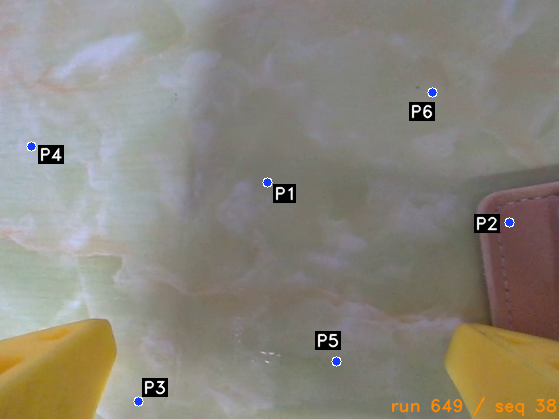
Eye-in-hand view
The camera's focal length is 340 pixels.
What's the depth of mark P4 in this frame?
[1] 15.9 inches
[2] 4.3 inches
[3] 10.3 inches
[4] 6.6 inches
2
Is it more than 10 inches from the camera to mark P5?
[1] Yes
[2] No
2
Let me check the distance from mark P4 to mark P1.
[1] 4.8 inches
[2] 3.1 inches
2
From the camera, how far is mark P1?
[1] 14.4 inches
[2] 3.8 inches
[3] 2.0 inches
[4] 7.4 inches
2
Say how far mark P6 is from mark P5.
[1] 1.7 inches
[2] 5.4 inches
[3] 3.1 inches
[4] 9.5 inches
3
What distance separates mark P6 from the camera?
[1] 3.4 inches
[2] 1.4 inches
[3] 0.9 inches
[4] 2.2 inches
1
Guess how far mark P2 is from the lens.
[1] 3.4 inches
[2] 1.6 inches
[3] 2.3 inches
1
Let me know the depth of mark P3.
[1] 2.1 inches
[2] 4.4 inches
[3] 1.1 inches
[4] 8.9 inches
2
